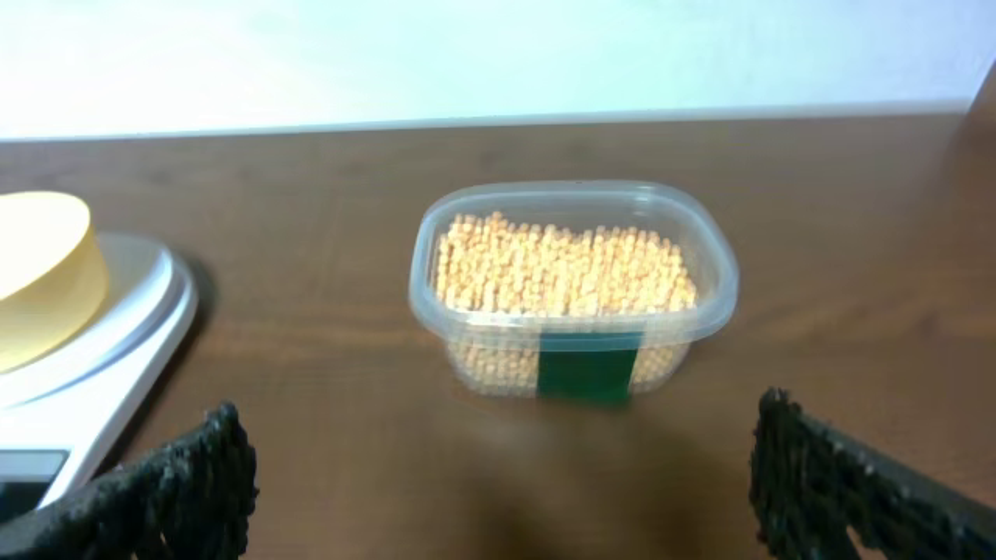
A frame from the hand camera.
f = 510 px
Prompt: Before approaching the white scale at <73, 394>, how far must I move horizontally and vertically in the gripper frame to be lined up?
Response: left 218 mm and down 92 mm

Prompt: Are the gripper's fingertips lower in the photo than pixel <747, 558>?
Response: no

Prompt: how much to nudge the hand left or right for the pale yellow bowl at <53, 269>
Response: left 215 mm

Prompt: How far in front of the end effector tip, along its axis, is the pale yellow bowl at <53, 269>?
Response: 150 mm

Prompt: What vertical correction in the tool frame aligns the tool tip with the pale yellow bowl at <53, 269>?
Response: down 27 mm

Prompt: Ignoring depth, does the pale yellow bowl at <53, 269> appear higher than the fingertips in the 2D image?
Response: yes

